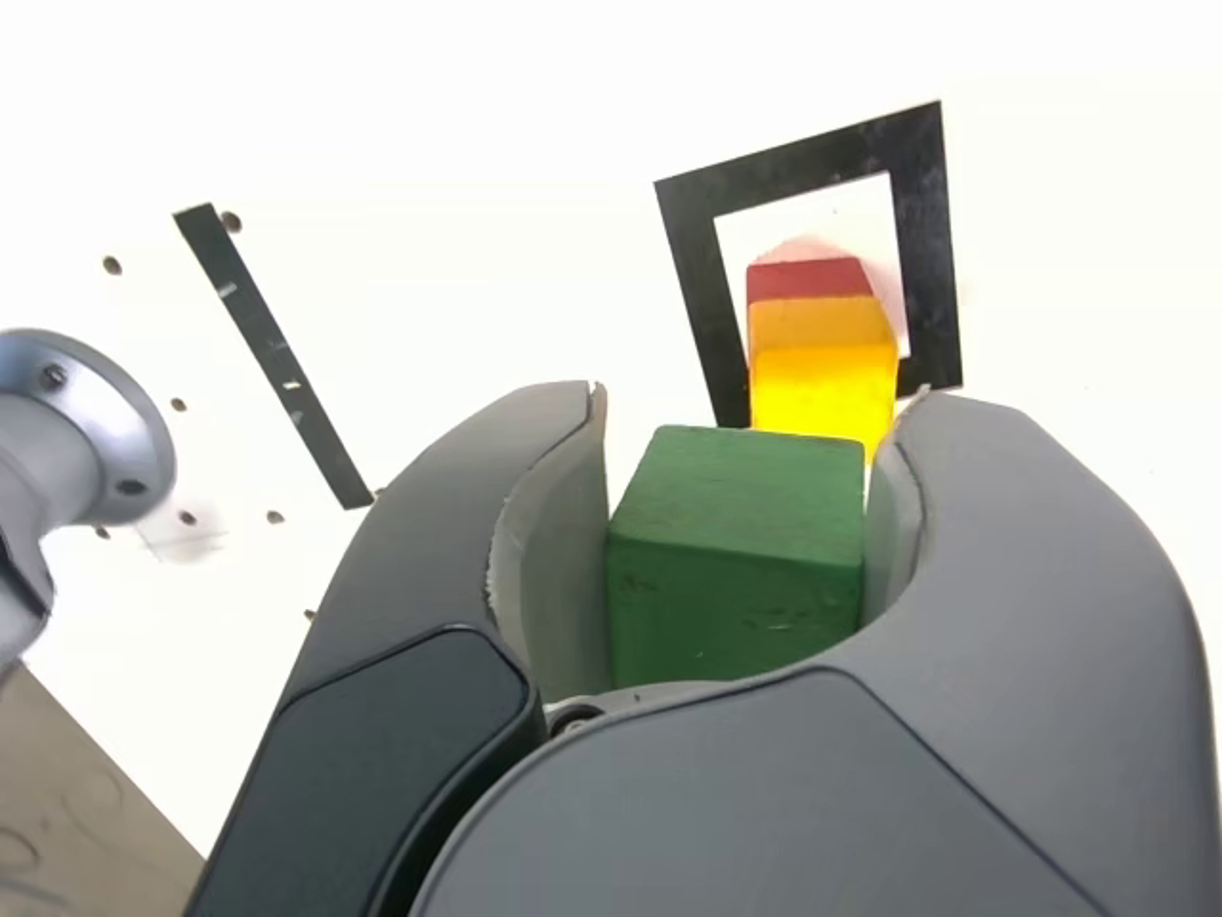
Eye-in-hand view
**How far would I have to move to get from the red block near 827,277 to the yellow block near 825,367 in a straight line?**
~2.4 in

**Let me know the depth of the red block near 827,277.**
~9.9 in

